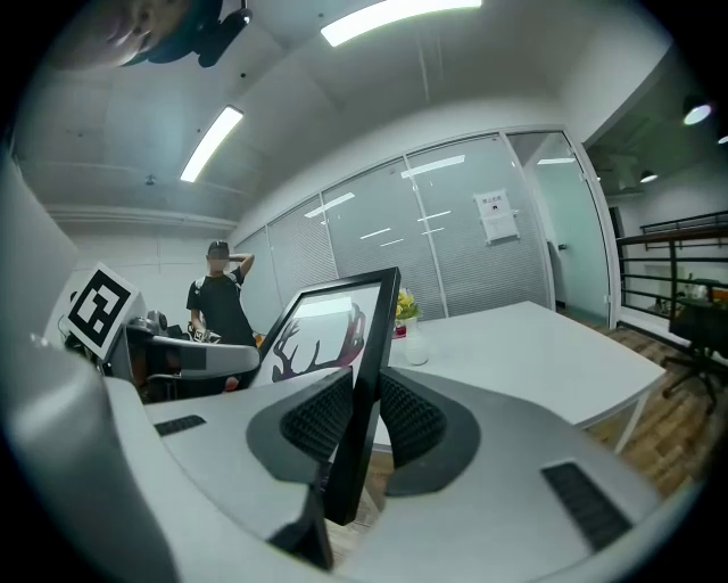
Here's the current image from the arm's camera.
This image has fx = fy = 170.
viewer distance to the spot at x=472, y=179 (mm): 1302
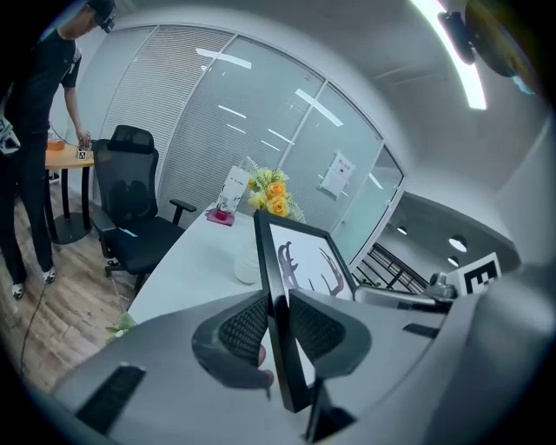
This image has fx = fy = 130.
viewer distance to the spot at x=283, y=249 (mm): 136
